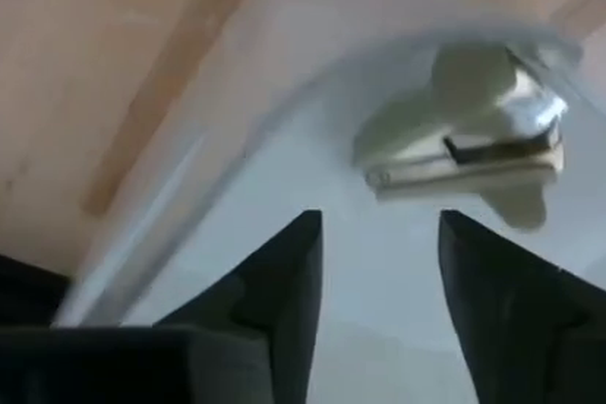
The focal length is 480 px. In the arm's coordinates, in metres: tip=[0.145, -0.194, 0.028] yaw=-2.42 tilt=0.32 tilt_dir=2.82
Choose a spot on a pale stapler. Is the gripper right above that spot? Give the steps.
Pale stapler: pixel (472, 133)
Going straight down, the gripper lands at: (359, 145)
Gap right in the image ≈ 0.026 m
Gap up in the image ≈ 0.010 m
Image right, in the arm's axes = (cos(yaw), sin(yaw)) = (cos(-2.42), sin(-2.42)) = (-0.751, -0.661)
Image up, in the arm's axes = (-sin(yaw), cos(yaw)) = (0.661, -0.751)
Move = gap right × image right + gap up × image up = 0.026 × (-0.751, -0.661) + 0.010 × (0.661, -0.751) = (-0.013, -0.025) m
Target = tip + move = (0.145, -0.194) + (-0.013, -0.025) = (0.132, -0.219) m
Distance to move = √((-0.013)² + (-0.025)²) = 0.028 m
Lined up (within 0.02 m)? 0.028 ≥ 0.02, so no
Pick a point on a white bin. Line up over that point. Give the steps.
White bin: pixel (312, 68)
Going straight down, the gripper lands at: (359, 145)
Gap right in the image ≈ -0.011 m
Gap up in the image ≈ 0.021 m
Image right, in the arm's axes = (cos(yaw), sin(yaw)) = (cos(-2.42), sin(-2.42)) = (-0.751, -0.661)
Image up, in the arm's axes = (-sin(yaw), cos(yaw)) = (0.661, -0.751)
Move = gap right × image right + gap up × image up = -0.011 × (-0.751, -0.661) + 0.021 × (0.661, -0.751) = (0.022, -0.009) m
Target = tip + move = (0.145, -0.194) + (0.022, -0.009) = (0.167, -0.203) m
Distance to move = √(0.022² + (-0.009)²) = 0.024 m
Lined up before the move (within 0.02 m)? 0.024 ≥ 0.02, so no
